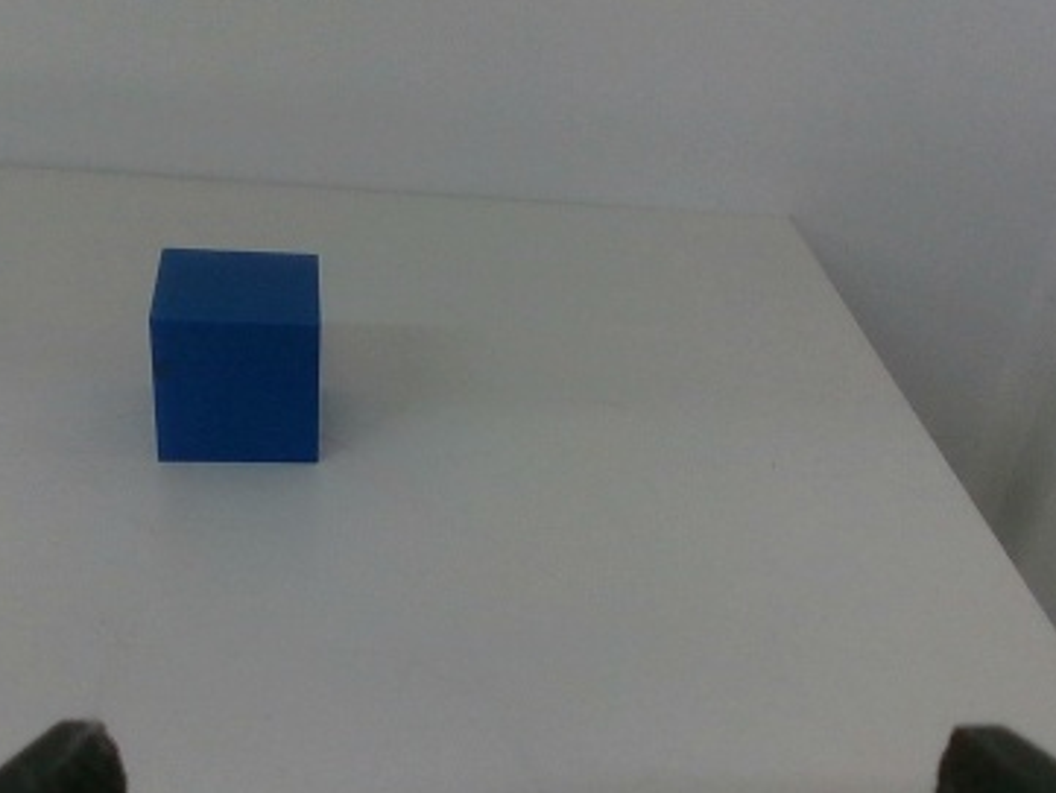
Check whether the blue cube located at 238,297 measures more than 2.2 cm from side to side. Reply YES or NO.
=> YES
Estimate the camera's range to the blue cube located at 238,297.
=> 421 mm
